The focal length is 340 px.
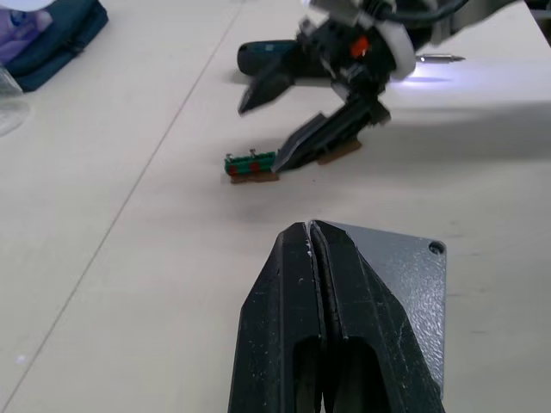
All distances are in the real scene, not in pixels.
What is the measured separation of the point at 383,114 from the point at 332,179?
57mm

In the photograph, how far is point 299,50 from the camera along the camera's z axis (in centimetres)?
24.5

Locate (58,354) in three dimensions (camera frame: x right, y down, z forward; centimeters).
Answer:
(-12.9, 9.0, 20.0)

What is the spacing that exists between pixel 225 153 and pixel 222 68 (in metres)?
0.15

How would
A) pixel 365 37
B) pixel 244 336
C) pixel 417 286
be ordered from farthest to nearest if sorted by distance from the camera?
pixel 365 37
pixel 417 286
pixel 244 336

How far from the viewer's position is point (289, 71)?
0.26m

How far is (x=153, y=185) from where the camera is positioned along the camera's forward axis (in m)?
0.28

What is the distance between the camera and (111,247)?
0.810 feet

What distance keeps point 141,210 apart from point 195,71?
0.21 meters

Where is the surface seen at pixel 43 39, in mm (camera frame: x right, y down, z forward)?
(-312, -223, 454)

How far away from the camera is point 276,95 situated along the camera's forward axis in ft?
0.88

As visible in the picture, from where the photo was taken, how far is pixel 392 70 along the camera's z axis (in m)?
0.21

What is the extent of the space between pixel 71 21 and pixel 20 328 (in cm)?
44.3

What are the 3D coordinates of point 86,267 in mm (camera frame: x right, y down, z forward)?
(-134, 44, 239)

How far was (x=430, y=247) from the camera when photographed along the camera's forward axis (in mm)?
137

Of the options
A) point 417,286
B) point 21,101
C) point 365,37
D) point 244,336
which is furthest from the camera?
point 21,101

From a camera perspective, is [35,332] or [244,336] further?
[35,332]

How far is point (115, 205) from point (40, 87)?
0.28 metres

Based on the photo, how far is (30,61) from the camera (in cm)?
43.4

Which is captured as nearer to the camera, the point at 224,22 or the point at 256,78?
the point at 256,78

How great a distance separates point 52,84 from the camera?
40.7 cm

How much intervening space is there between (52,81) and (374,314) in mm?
488

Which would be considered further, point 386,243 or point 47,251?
point 47,251
